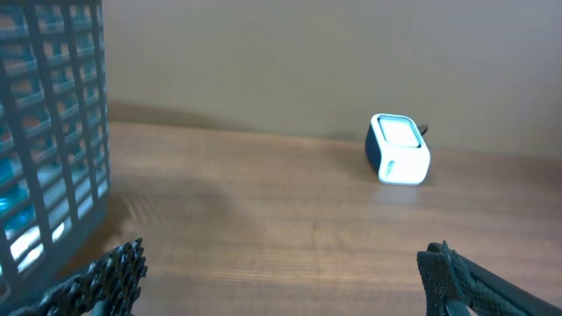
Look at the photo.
Query: How far do I shift left or right to line up with the grey basket near [54, 104]?
Result: 18.4 cm left or so.
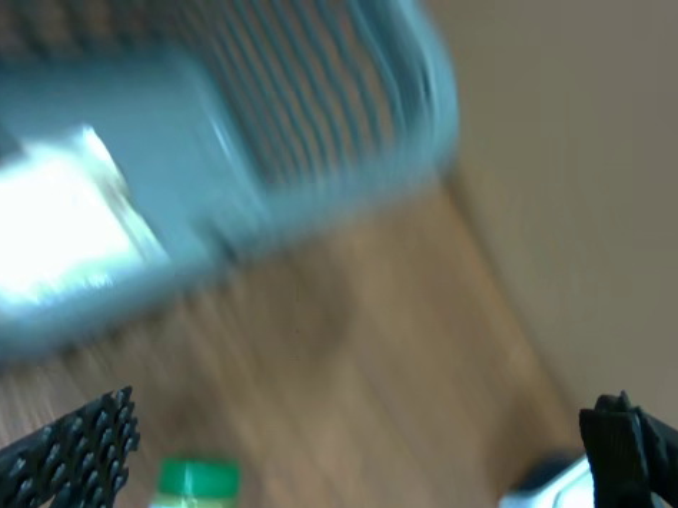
Query: How far do I shift left or right to line up with the green-lidded jar near [200, 484]?
Result: 12.4 cm left or so.
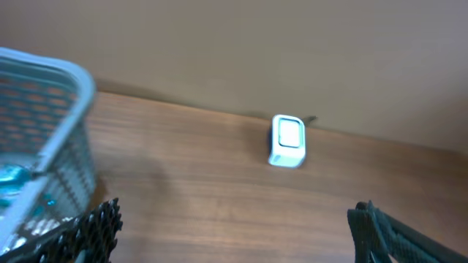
Query: How far do I shift left or right to line up with the grey basket near [46, 85]?
Result: 27.0 cm left or so.
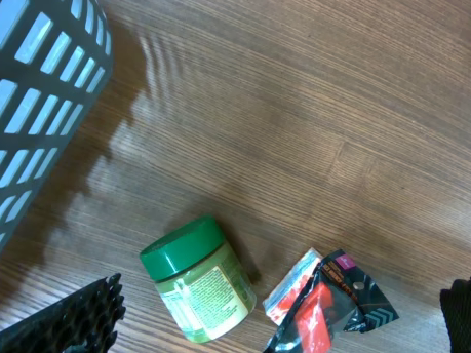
Query: How far do I shift left or right to line up with the grey basket near [33, 53]?
Result: 11.6 cm left or so.
